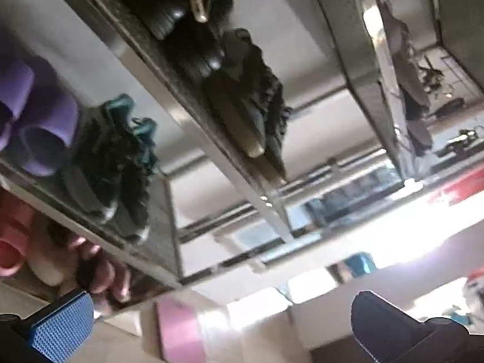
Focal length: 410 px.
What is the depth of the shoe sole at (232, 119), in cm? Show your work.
Real size ~ 13.1 cm
Opposite edges: (209, 87), (259, 156)
Size in pixels = sqrt((259 - 209)**2 + (156 - 87)**2) = 85 px
Depth = focal length * real size / size in pixels = 410 * 13.1 / 85 = 63.2 cm
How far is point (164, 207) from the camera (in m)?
0.949
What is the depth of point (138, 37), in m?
0.413
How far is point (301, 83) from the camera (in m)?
0.773
